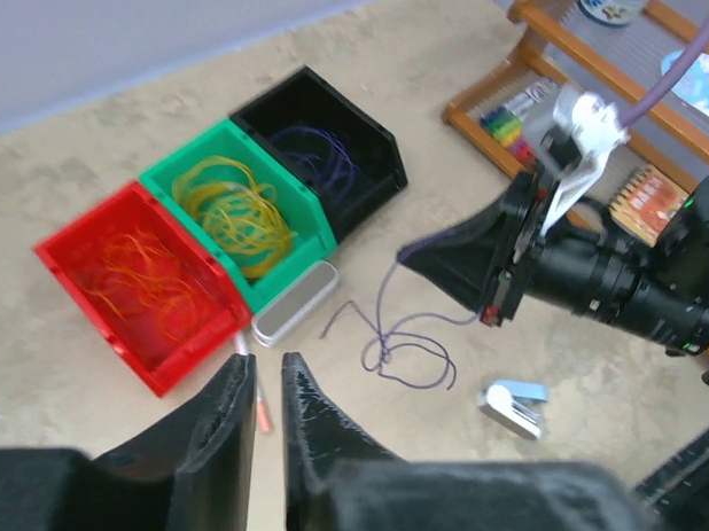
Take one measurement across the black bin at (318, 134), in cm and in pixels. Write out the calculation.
True size ~ 18.2 cm
Edges: (275, 86), (381, 206)
Size in the image = sqrt((381 - 275)**2 + (206 - 86)**2) = 160 px
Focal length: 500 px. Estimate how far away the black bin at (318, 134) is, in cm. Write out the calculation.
Distance from the camera = focal length * true size / size in the image = 500 * 18.2 / 160 = 56.9 cm
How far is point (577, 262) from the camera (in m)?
0.305
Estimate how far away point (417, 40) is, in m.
0.720
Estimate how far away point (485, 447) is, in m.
0.490
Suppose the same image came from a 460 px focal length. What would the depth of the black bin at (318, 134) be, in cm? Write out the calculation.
Distance from the camera = focal length * true size / size in the image = 460 * 18.2 / 160 = 52.3 cm
